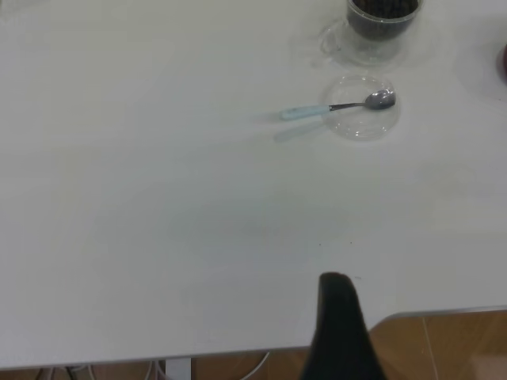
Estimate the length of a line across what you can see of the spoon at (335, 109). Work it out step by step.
Real span ≈ 13.0 cm
Edges: (283, 120), (395, 97)
Span in pixels = sqrt((395 - 283)^2 + (120 - 97)^2) = 114 px
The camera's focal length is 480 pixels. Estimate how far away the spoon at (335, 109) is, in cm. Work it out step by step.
Distance = focal length * real span / span in pixels = 480 * 13.0 / 114 = 54.7 cm
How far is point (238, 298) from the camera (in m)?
0.461
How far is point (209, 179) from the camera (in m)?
0.517
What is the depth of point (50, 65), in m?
0.584
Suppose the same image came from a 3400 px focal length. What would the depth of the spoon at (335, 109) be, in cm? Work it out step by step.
Distance = focal length * real span / span in pixels = 3400 * 13.0 / 114 = 387.7 cm
